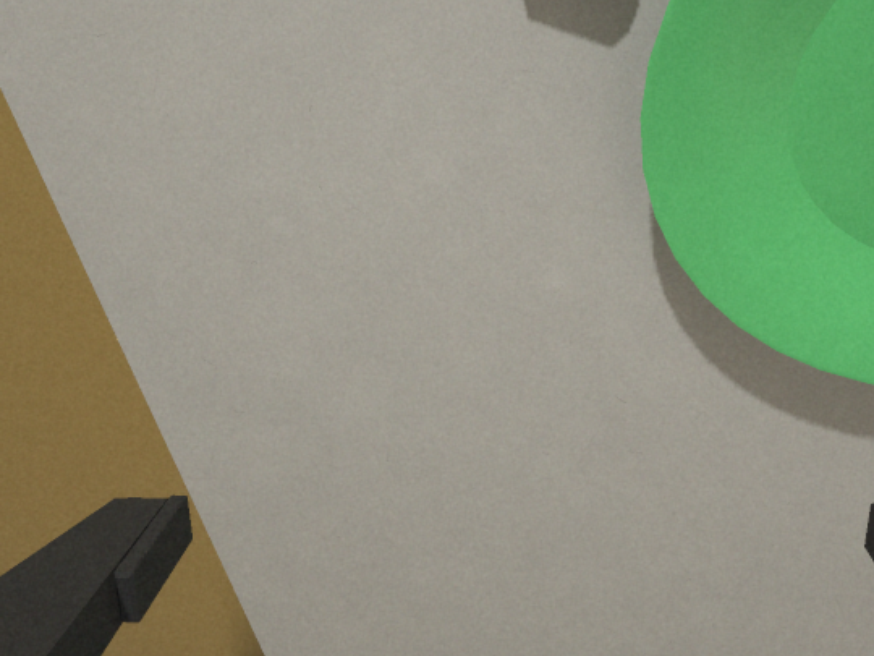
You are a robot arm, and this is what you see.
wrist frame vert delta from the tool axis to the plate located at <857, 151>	1.1 centimeters up
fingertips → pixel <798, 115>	27.1 centimeters
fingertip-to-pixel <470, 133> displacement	2.5 centimeters left, 1.4 centimeters up and 28.1 centimeters forward
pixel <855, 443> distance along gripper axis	31.6 centimeters
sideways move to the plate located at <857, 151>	12.7 centimeters right
